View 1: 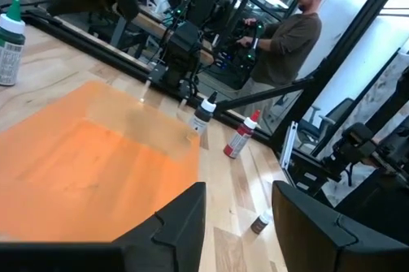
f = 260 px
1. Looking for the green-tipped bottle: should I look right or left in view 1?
Left
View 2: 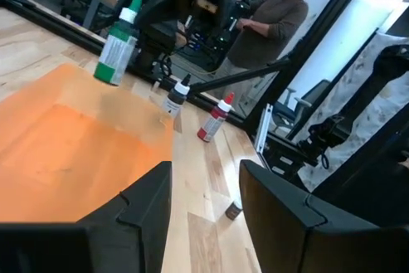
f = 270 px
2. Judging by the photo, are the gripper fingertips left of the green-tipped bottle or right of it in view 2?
Right
